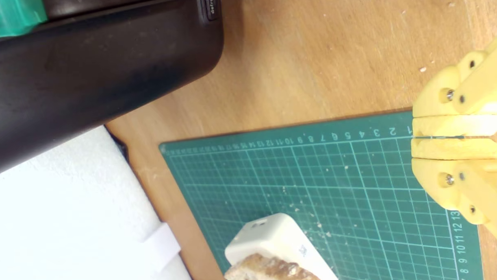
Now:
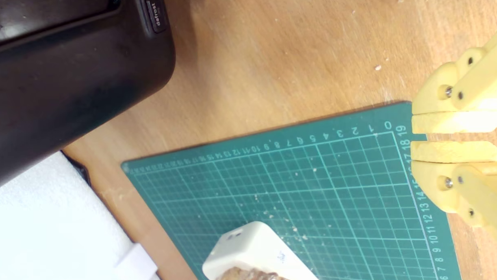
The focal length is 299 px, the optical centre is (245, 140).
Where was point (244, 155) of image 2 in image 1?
[277, 147]
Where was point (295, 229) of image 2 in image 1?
[319, 225]
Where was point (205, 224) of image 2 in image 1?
[231, 211]
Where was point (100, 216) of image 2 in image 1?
[133, 192]
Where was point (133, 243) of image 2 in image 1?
[161, 222]
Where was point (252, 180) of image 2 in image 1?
[282, 171]
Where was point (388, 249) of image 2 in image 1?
[412, 255]
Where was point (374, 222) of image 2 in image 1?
[401, 226]
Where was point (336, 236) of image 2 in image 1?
[361, 237]
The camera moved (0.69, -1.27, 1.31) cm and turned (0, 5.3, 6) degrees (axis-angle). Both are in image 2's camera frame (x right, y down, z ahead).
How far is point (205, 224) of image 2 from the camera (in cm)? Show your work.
Same point in image 1: (231, 211)
Lens distortion: small
Without the rotation = (231, 211) rotated by (0, -5.3, -6) degrees = (211, 214)
Shift in y = 214 - 224 = -10 px
Pixels from centre = 214 - 140 = 74 px
Depth = (focal length × move down - pixels from centre × move ahead) / shift = (299 × (-1.27) - 74 × 1.31) / (-10) = (-379.73 - 96.94) / (-10) = -476.67 / (-10) = 47.7 cm
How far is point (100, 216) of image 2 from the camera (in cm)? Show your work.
Same point in image 1: (133, 192)
Lens distortion: small
Without the rotation = (133, 192) rotated by (0, -5.3, -6) degrees = (107, 207)
Shift in y = 207 - 216 = -9 px, too small to triangulate
Depth by eye ≈ 57.6 cm
